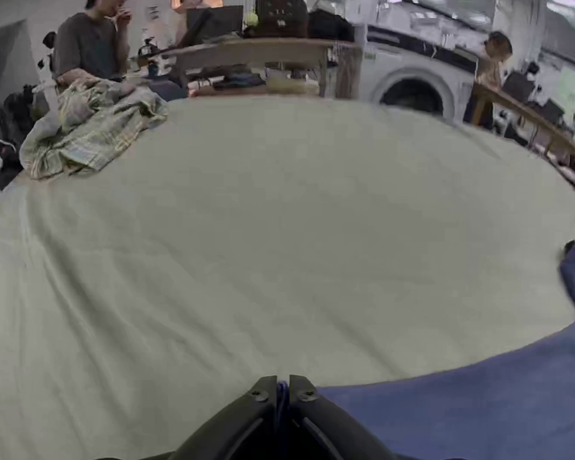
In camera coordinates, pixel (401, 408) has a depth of 4.5 inches.
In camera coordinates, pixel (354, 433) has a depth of 2.3 inches.
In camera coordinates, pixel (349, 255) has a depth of 8.4 inches.
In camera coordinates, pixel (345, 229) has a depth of 9.3 inches.
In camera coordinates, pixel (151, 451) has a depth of 3.6 inches.
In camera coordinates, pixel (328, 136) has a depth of 15.7 inches.
